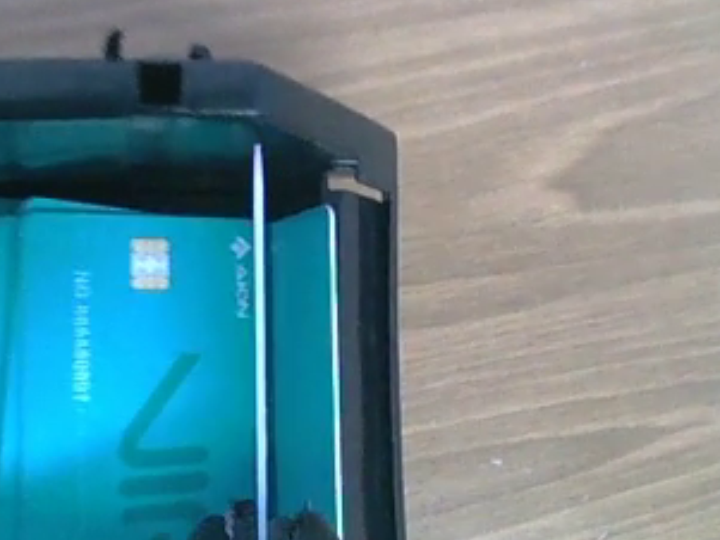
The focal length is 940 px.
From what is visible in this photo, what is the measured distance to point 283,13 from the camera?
0.234 m

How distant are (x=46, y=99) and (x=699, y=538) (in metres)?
0.205

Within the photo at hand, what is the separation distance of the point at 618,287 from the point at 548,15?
75 millimetres

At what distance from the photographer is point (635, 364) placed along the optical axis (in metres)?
0.256

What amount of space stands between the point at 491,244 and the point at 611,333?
0.040 m

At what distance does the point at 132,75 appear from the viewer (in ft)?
0.474

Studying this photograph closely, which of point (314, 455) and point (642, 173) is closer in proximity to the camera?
point (314, 455)

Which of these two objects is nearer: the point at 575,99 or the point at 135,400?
the point at 135,400

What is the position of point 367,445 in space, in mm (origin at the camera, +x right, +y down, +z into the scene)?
(1, 32, 176)

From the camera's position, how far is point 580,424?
0.821ft

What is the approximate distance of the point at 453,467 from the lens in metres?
0.240

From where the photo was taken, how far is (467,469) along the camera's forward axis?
0.241 m

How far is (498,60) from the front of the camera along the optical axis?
0.250 m

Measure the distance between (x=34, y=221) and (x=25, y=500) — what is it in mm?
56

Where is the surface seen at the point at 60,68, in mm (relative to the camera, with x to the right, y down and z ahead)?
(-47, -32, 142)

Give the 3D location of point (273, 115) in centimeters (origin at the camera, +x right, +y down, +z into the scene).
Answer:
(-1.4, -2.5, 15.4)

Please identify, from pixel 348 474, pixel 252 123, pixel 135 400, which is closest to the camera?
pixel 252 123

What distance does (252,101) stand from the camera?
14.9 centimetres

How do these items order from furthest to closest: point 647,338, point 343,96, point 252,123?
point 647,338, point 343,96, point 252,123

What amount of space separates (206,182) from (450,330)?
0.079 m

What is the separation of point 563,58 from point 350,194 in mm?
104

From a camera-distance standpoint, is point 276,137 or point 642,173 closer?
point 276,137

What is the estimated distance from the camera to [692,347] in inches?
10.27
